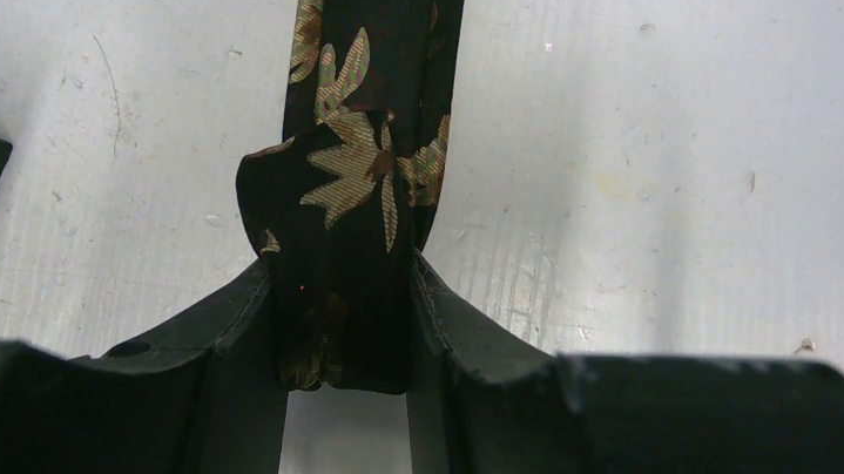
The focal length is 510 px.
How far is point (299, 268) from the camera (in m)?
0.113
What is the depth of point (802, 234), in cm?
15.2
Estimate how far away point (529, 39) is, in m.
0.162
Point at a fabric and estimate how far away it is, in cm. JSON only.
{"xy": [339, 189], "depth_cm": 11.4}
